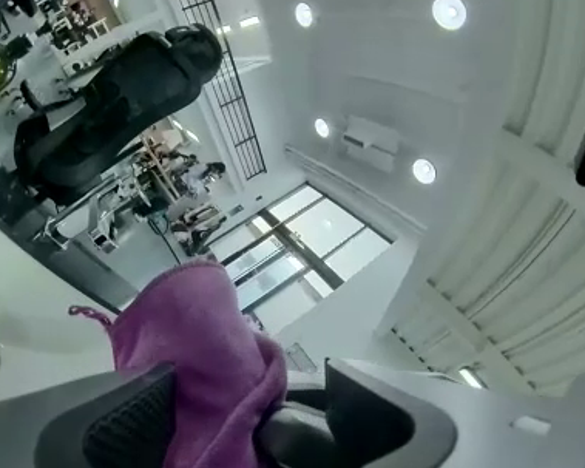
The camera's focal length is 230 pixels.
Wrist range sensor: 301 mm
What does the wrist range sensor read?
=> The wrist range sensor reads 301 mm.
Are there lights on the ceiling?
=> Yes, several round lights are on in the ceiling.
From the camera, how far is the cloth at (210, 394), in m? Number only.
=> 0.08
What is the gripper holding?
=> A purple cloth
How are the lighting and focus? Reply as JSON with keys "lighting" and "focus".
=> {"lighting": "bright", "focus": "slightly soft"}
